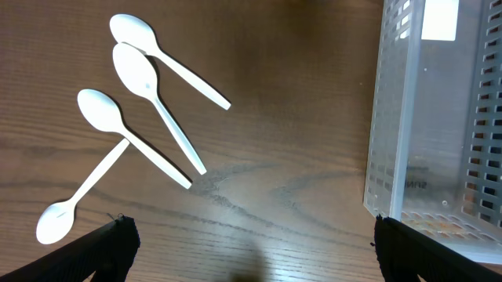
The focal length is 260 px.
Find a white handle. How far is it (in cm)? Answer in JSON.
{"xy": [107, 163], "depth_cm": 29.5}
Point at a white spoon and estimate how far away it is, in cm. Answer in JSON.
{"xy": [100, 110], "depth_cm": 28.9}
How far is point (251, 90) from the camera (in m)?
0.285
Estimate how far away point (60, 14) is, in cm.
28.8
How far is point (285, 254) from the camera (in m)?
0.295
